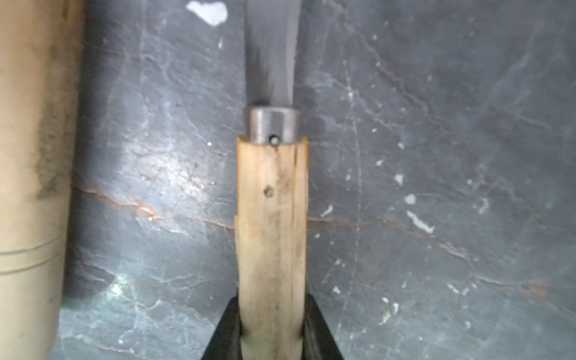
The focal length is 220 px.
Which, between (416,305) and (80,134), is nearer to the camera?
(80,134)

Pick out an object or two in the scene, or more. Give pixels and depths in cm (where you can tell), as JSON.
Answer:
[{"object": "grey table", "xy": [442, 154], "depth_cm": 8.2}, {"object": "wooden-handled sickle", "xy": [270, 224]}]

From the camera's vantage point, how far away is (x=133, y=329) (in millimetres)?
96

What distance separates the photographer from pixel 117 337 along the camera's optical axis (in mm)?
97

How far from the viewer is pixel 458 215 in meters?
0.089

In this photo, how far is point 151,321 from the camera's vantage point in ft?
0.312

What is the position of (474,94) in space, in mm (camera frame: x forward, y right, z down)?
(76, 59, -26)

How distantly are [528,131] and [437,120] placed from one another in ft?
0.103

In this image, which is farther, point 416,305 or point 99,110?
point 416,305

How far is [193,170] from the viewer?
7.7 centimetres

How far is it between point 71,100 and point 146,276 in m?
0.065

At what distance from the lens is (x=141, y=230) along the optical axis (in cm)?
8.2

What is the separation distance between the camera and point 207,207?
8.1 cm

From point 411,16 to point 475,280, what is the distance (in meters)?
0.098

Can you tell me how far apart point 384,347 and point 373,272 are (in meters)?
0.041

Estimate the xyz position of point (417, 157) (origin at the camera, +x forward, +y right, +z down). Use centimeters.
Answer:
(8.1, 4.4, -0.7)

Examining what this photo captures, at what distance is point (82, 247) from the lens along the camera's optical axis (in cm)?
8.3

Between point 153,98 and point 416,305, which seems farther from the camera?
point 416,305
